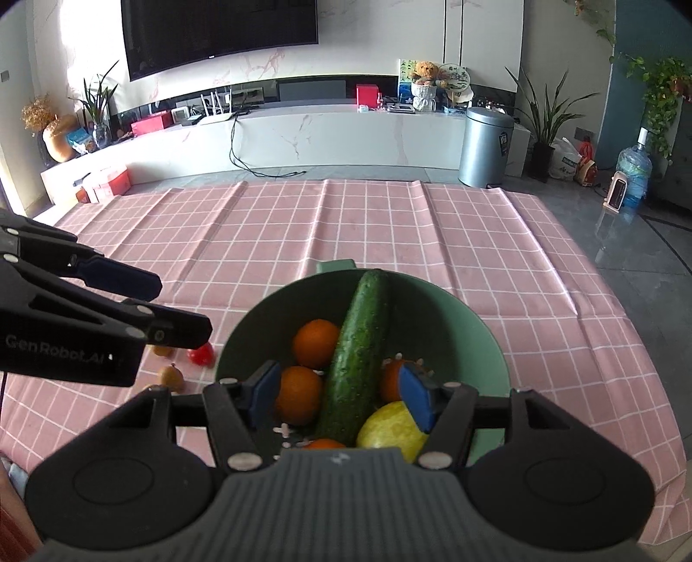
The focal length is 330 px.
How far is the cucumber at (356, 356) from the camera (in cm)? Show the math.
Physical size ~ 3.5 cm
Edge pixels: (334, 351), (381, 362)
Size in pixels = sqrt((381 - 334)**2 + (362 - 351)**2) = 48 px
Distance = focal length * physical size / size in pixels = 330 * 3.5 / 48 = 24.1 cm
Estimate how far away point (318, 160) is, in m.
1.658
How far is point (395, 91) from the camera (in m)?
1.610
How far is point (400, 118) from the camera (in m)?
1.484
